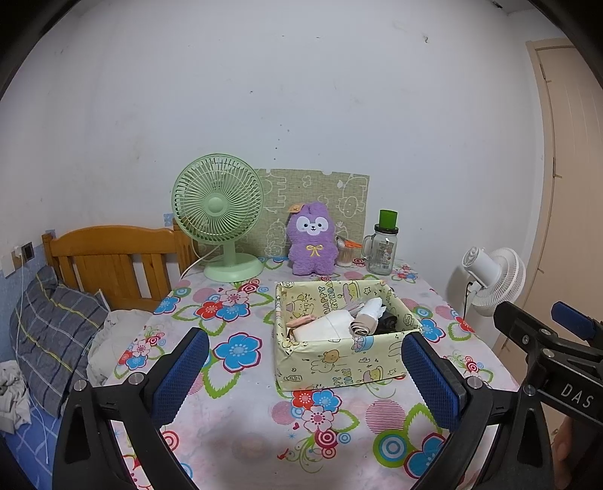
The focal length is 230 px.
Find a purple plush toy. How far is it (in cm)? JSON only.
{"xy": [312, 239], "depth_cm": 63.0}
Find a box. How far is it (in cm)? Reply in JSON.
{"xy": [339, 356], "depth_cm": 25.9}
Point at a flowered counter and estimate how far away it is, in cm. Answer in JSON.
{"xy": [241, 426], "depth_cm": 23.0}
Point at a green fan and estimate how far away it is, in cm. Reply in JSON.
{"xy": [219, 211], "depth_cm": 46.9}
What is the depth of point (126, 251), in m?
0.67
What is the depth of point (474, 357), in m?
0.33
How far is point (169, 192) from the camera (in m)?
0.65
